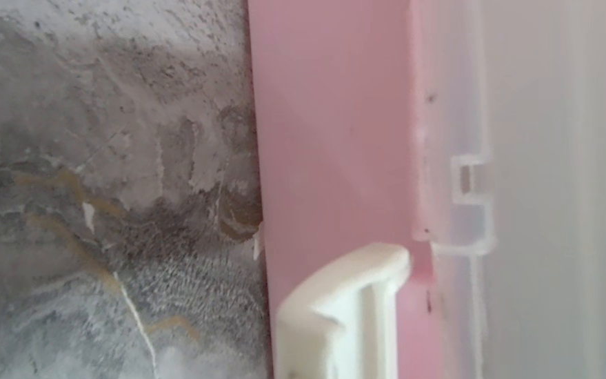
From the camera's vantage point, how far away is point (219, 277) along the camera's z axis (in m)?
0.156

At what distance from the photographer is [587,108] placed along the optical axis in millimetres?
90

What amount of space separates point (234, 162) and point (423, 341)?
3.19 inches

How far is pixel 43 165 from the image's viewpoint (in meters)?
0.115

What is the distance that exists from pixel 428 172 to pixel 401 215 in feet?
0.053

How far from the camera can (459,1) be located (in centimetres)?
9.8

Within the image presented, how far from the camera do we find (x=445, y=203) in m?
0.106

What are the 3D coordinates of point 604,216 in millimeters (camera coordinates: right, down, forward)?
(59, 5, 92)

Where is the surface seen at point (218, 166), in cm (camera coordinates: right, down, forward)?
(-2.8, -0.7, 15.4)

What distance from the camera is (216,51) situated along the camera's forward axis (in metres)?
0.151

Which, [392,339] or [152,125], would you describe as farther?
[152,125]

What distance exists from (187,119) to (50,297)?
0.192ft

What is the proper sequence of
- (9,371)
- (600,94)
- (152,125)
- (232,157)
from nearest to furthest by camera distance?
(600,94), (9,371), (152,125), (232,157)

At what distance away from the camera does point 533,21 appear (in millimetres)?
92

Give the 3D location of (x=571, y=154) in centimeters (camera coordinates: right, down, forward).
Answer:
(5.4, -0.7, 9.3)

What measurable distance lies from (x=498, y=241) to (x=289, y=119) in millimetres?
73

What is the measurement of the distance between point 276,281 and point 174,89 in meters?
0.071

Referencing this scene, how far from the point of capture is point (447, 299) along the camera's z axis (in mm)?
109

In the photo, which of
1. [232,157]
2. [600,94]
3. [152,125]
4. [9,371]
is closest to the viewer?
[600,94]

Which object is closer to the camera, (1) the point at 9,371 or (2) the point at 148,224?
(1) the point at 9,371

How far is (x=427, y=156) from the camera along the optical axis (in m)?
0.106

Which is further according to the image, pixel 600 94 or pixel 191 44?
pixel 191 44

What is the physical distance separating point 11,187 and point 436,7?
0.346ft
